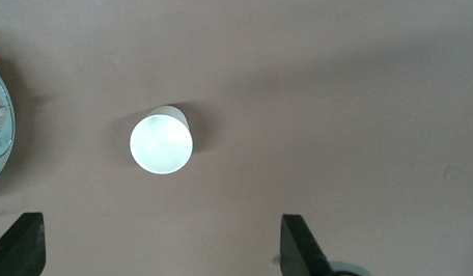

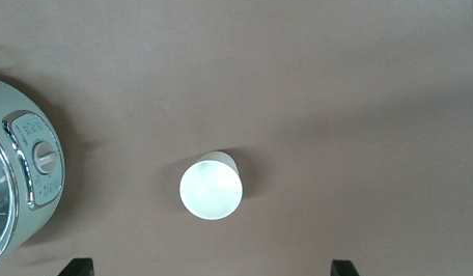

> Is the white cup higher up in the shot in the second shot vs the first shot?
No
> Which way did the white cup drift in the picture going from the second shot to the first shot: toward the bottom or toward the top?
Toward the top
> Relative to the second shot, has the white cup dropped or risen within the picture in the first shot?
Risen
